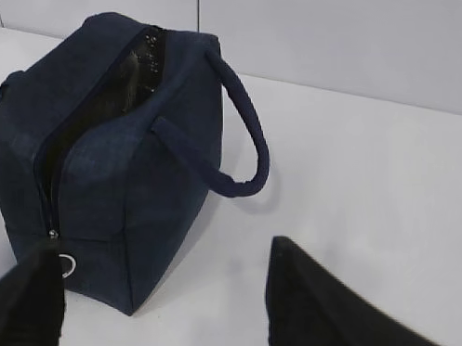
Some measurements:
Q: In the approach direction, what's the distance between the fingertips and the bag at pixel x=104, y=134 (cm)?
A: 20 centimeters
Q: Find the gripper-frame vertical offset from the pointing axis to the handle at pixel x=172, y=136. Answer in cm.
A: 3 centimeters down
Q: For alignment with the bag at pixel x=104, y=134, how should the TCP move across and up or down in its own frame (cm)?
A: 4 centimeters to the left, 3 centimeters down
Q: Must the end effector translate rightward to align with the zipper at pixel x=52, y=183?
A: no
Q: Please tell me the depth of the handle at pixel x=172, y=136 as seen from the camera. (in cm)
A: 31 centimeters
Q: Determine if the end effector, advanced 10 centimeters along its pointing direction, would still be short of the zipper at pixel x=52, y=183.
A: yes
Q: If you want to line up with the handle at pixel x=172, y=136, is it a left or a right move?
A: right
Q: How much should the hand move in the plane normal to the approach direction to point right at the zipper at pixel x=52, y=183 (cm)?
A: 7 centimeters to the left, 7 centimeters down
